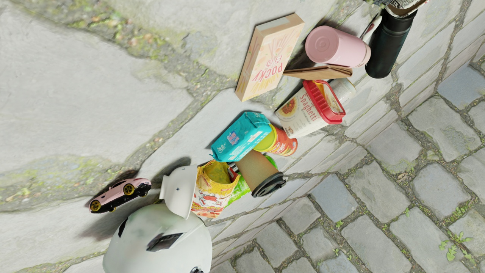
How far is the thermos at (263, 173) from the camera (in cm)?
85.1
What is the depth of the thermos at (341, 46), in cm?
69.4
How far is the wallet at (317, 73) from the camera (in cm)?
69.1
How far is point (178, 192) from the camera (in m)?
0.697
